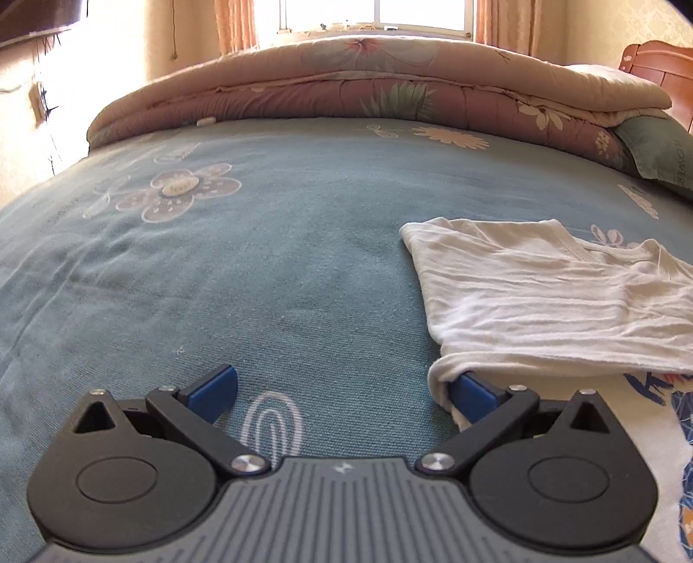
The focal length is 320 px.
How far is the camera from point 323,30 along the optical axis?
176.4 centimetres

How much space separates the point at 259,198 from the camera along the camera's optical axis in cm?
32.0

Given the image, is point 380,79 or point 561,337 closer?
point 561,337

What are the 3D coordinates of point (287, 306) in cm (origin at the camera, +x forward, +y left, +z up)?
(19.4, 3.4, -0.9)

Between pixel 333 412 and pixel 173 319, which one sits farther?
pixel 173 319

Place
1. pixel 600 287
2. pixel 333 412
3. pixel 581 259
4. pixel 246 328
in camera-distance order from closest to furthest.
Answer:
pixel 333 412, pixel 246 328, pixel 600 287, pixel 581 259

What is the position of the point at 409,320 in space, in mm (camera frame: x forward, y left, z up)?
(187, -39, -17)

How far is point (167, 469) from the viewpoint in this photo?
0.053 meters

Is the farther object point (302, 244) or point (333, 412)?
point (302, 244)

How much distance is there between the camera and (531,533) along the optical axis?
36 mm

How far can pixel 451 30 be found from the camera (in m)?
1.614

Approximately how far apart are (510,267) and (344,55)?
67.7 centimetres

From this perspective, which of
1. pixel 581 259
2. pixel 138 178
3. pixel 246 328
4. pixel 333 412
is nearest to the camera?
pixel 333 412

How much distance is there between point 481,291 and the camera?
186 mm

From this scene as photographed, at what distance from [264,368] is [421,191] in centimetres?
25.6

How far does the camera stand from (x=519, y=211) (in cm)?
30.9

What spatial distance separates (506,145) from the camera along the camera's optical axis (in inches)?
21.75

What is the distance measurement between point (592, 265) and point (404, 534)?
0.286 meters

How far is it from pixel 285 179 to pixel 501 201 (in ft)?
0.822

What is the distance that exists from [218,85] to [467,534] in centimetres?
97.2

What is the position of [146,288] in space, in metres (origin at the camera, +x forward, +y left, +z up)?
(0.206, 0.144, 0.003)

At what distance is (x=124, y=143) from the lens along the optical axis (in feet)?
2.271
